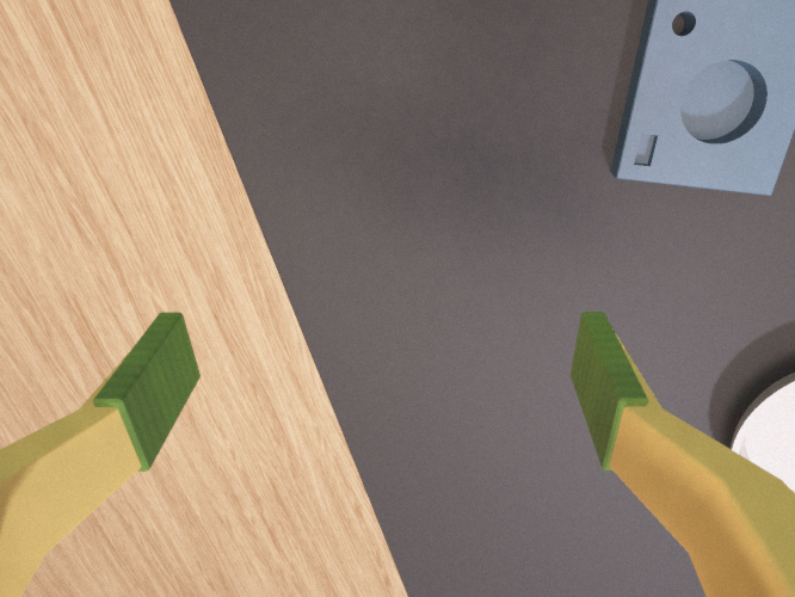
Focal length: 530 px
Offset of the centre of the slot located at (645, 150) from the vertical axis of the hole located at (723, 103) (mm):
33
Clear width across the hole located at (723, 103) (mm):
32
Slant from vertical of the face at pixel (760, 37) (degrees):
90
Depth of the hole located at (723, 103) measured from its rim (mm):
12
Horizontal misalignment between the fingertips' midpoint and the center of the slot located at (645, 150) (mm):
88
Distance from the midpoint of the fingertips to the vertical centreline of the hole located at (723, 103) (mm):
120
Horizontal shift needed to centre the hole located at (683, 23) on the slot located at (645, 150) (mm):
49
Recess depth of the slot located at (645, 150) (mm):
5
